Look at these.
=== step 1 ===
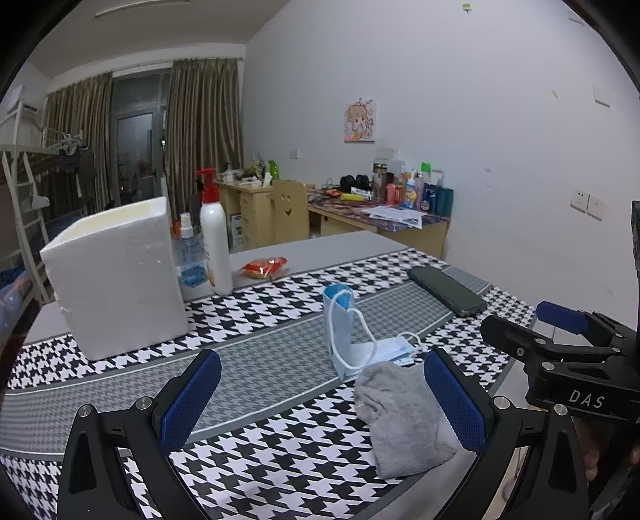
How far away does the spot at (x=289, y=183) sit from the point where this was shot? 115.6cm
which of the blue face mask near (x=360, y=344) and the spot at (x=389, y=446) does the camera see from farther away the blue face mask near (x=360, y=344)
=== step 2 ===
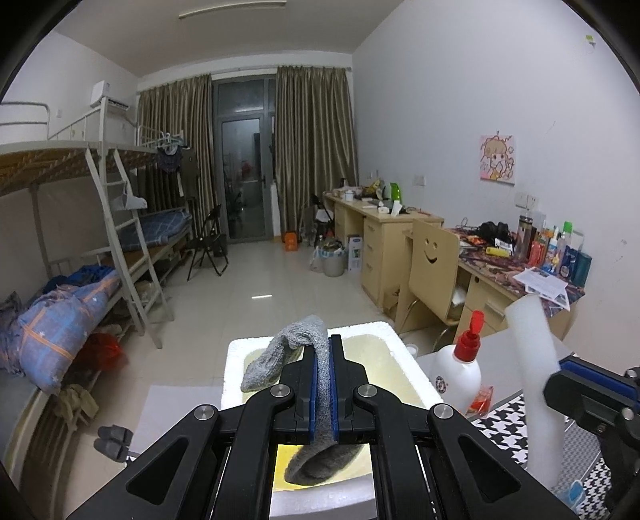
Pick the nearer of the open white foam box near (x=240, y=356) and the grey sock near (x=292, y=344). the grey sock
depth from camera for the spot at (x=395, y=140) 225.6cm
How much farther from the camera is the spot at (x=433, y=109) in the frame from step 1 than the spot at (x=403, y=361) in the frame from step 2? 76.6cm
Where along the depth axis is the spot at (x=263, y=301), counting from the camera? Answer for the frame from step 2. 210.0cm
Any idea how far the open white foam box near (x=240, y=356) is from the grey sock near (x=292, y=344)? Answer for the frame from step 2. 13.1cm
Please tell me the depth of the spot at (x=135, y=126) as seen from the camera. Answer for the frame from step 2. 236.9cm
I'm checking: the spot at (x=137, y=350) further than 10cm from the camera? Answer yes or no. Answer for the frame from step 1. yes
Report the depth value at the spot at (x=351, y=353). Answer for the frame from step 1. 26.2cm
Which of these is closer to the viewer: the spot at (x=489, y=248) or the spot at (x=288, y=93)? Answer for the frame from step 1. the spot at (x=489, y=248)
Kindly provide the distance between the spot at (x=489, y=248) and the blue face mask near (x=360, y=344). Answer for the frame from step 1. 106.0cm
